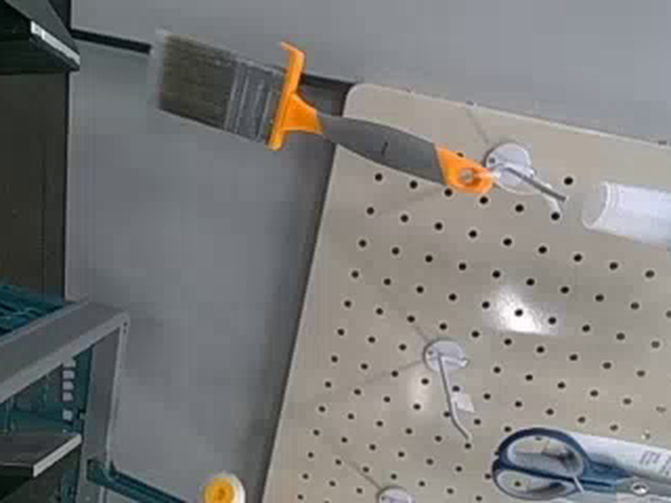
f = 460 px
The real-world distance between pixel x=393, y=141 and pixel x=539, y=361 is approximately 25 centimetres.
The direct distance between pixel x=613, y=120 and pixel x=32, y=231 works out to 52 centimetres.
In camera coordinates, pixel x=393, y=141 has a depth of 29 centimetres.
The photo places pixel x=539, y=361 at a depth of 41 centimetres.
The depth at pixel x=32, y=231 is 41 centimetres.
